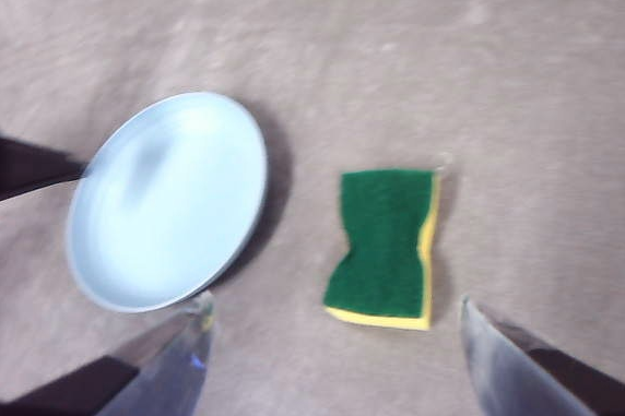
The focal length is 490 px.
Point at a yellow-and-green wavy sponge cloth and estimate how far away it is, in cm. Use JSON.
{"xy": [384, 246], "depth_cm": 31.4}
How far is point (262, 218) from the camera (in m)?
0.400
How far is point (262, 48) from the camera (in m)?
0.477
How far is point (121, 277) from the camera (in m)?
0.414
